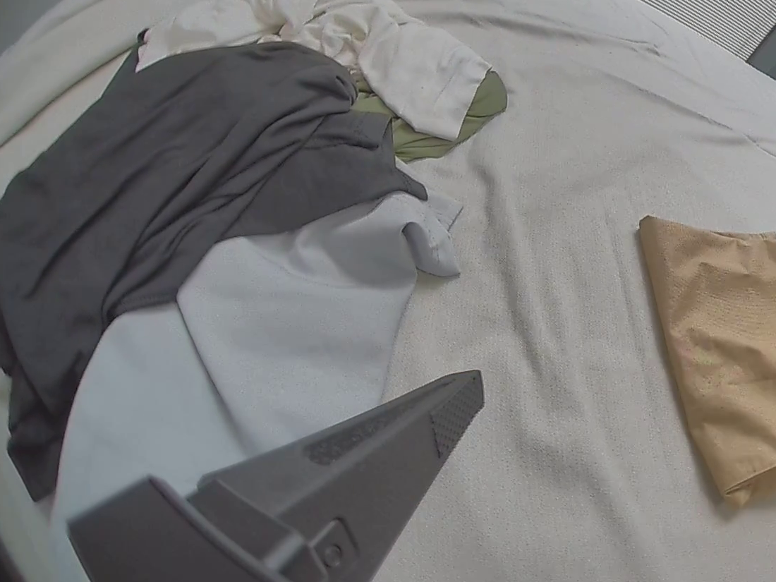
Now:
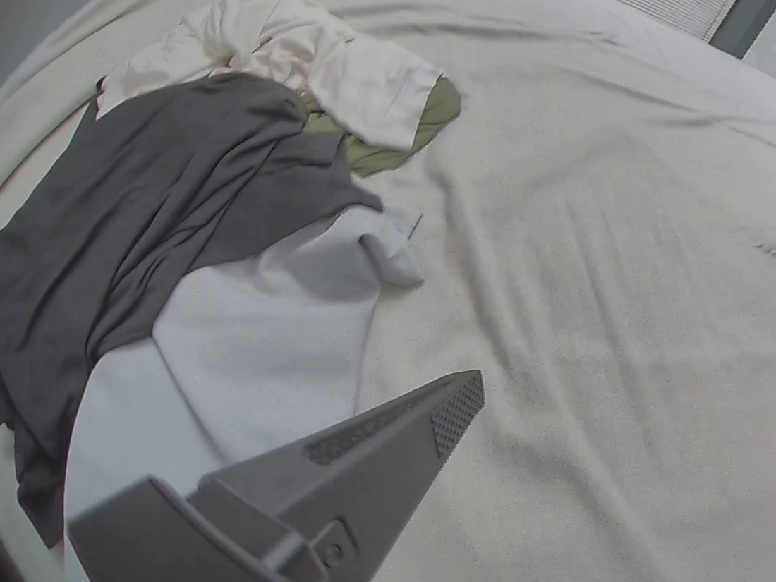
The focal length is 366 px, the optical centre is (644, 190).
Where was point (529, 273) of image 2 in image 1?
[564, 276]
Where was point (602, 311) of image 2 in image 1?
[631, 321]
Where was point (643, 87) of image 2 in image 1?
[683, 100]
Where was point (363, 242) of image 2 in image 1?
[406, 230]
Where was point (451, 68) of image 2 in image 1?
[500, 62]
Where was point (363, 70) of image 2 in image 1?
[415, 55]
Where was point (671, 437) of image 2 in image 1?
[688, 453]
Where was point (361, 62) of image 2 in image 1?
[413, 47]
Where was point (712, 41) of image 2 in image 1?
[751, 60]
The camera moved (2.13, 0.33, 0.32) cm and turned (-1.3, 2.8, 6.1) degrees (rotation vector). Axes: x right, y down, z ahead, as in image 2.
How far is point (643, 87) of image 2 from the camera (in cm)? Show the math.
In image 1: (683, 100)
Lens distortion: small
Without the rotation = (683, 100) rotated by (1.3, -2.8, -6.1) degrees = (655, 89)
Shift in x = 655 - 643 = 12 px
Pixels from centre = 655 - 644 = 11 px
Depth = (focal length * move right - pixels from centre * move ahead) / shift = (366 * 2.13 - 11 * 0.32) / 12 = (779.58 - 3.52) / 12 = 776.06 / 12 = 64.7 cm
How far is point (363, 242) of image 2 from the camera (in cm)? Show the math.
In image 1: (406, 230)
Lens distortion: too large to triangulate
Depth ≈ 19.5 cm
